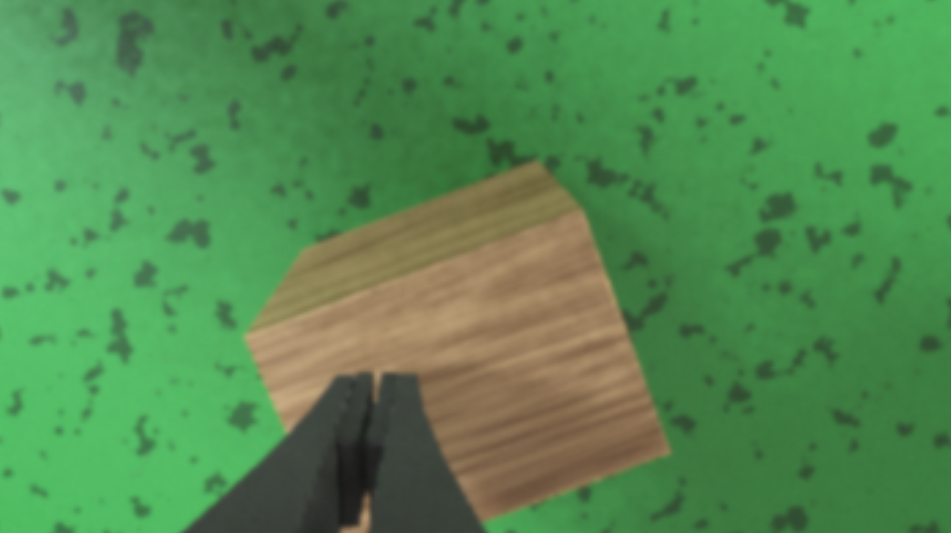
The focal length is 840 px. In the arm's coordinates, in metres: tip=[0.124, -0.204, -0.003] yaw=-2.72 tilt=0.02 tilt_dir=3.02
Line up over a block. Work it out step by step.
Block: at (474, 340)
Going straight down, the gripper lands at: (384, 376)
Error right in the picture ≈ 0.013 m
Error up in the picture ≈ 0.005 m
Picture right, in the arm's axes = (cos(yaw), sin(yaw)) = (cos(-2.72), sin(-2.72)) = (-0.912, -0.409)
Picture up, in the arm's axes = (-sin(yaw), cos(yaw)) = (0.409, -0.912)
Move = error right · picture right + error up · picture up = 0.013 · (-0.912, -0.409) + 0.005 · (0.409, -0.912) = (-0.010, -0.010) m
New position = tip + move = (0.124, -0.204) + (-0.010, -0.010) = (0.114, -0.214) m
Length of the move = √((-0.010)² + (-0.010)²) = 0.014 m
Lined up before moving (within 0.02 m)? 0.014 < 0.02, so yes
